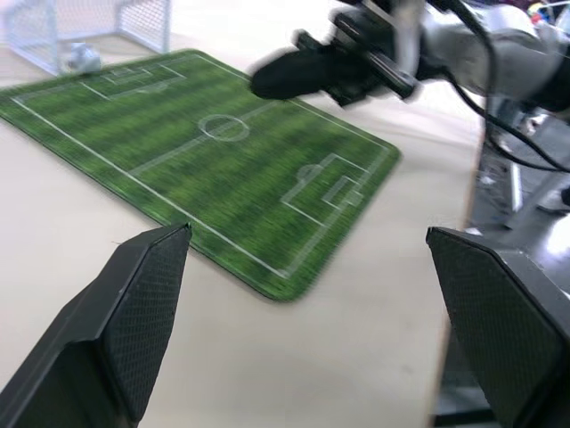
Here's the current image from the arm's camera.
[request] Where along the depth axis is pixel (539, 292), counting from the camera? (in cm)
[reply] That's 6.2 centimeters.
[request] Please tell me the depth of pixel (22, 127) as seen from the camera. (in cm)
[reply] About 20.4 centimeters.
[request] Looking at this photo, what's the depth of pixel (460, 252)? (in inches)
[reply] Depth: 3.3 inches.
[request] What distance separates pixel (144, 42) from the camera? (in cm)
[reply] The depth is 33.9 centimeters.
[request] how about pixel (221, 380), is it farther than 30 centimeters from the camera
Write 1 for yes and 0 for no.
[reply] 0
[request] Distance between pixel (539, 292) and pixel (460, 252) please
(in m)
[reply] 0.024 meters or so.
